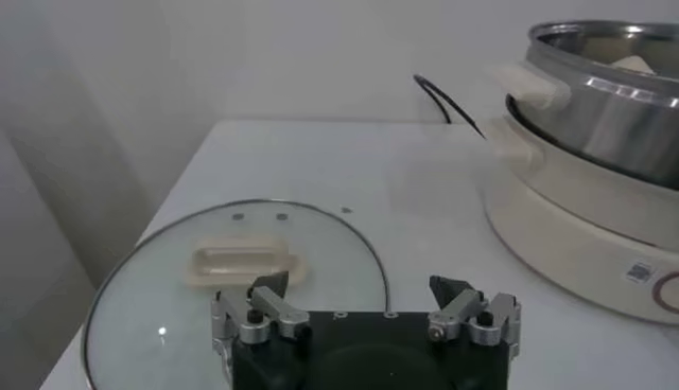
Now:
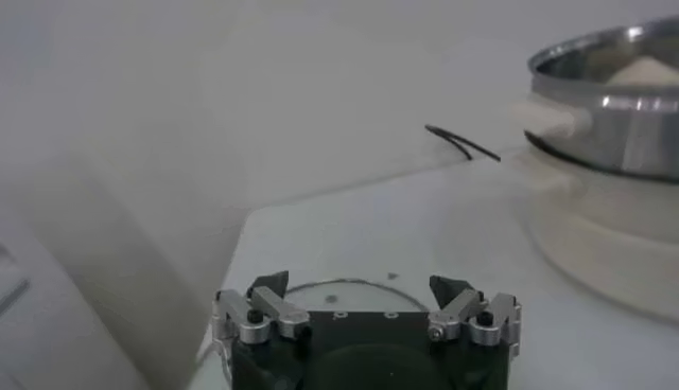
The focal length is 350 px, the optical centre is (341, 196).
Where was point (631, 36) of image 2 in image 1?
[630, 33]
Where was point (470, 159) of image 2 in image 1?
[449, 122]
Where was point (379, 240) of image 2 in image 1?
[340, 176]
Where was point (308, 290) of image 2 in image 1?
[259, 207]
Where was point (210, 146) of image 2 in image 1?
[186, 40]
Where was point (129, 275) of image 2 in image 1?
[76, 159]
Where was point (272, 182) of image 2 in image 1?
[245, 97]
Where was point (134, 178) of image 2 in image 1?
[94, 54]
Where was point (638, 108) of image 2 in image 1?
[617, 92]
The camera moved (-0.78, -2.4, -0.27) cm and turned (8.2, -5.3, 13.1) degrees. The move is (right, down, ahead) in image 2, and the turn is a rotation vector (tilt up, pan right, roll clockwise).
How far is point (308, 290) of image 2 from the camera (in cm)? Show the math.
Same point in image 1: (259, 207)
Lens distortion: small
With the camera's turn undone = (259, 207) rotated by (-8.2, 5.3, -13.1) degrees = (301, 271)
Shift in y = 271 − 290 = -19 px
Pixels from centre = 271 − 196 = 75 px
Depth = (focal length × move down − pixels from centre × move ahead) / shift = (350 × (-2.4) − 75 × (-0.27)) / (-19) = (-840 − (-20.25)) / (-19) = -819.75 / (-19) = 43.1 cm
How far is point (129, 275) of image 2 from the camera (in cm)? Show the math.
Same point in image 1: (76, 159)
Lens distortion: small
With the camera's turn undone = (76, 159) rotated by (-8.2, 5.3, -13.1) degrees = (126, 264)
Shift in y = 264 − 275 = -11 px
Pixels from centre = 264 − 196 = 68 px
Depth = (focal length × move down − pixels from centre × move ahead) / shift = (350 × (-2.4) − 68 × (-0.27)) / (-11) = (-840 − (-18.36)) / (-11) = -821.64 / (-11) = 74.7 cm
